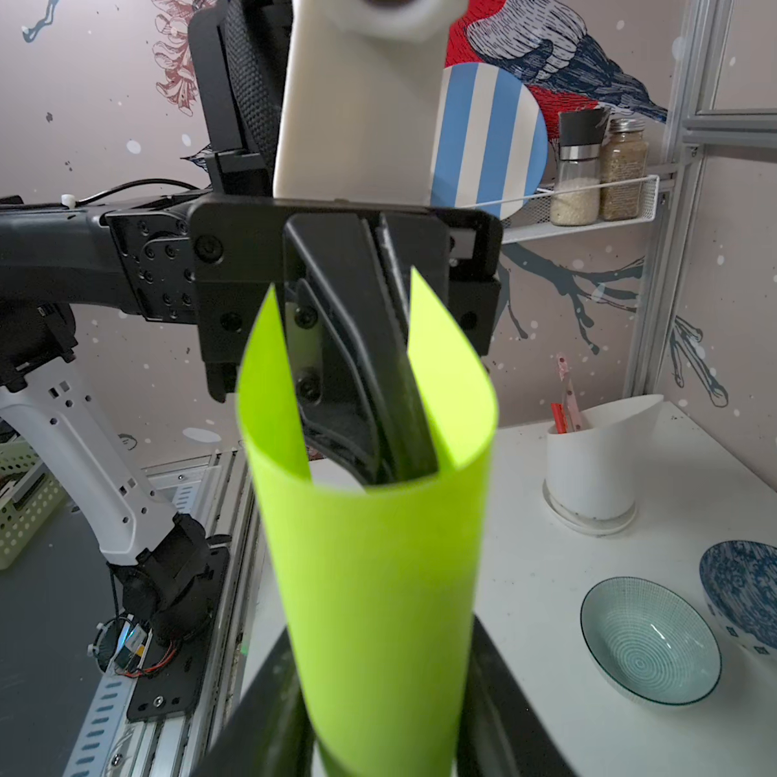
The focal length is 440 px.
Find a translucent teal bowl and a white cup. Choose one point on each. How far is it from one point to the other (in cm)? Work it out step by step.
Translucent teal bowl: pixel (651, 643), depth ~ 42.6 cm
White cup: pixel (595, 460), depth ~ 50.9 cm
Offset in the image plane ~ 15.5 cm
Depth offset = 50.9 - 42.6 = 8.3 cm
Straight-line distance = sqrt(offset in the image plane**2 + depth offset**2) = sqrt(15.5**2 + 8.3**2) = 17.6 cm
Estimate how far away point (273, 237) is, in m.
0.128
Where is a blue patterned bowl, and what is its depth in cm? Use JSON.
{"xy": [776, 603], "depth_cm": 45.4}
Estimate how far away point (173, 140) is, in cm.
58.4
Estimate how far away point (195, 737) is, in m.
0.430
